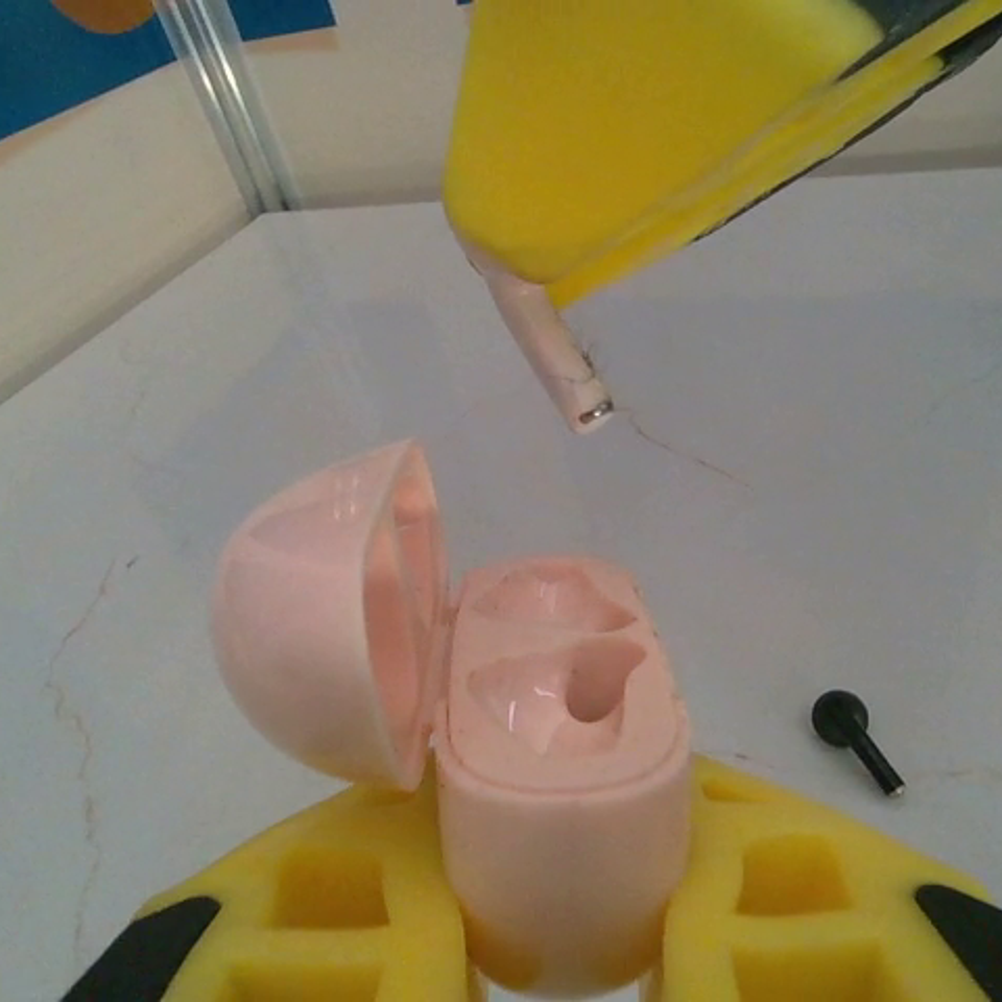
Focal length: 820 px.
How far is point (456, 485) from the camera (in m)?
0.367
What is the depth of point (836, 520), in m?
0.305
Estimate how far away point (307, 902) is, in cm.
6.9
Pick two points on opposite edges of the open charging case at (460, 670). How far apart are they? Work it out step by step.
True size ~ 4.6 cm
Edges: (291, 488), (669, 895)
Size in pixels = sqrt((669 - 291)**2 + (895 - 488)**2) = 555 px
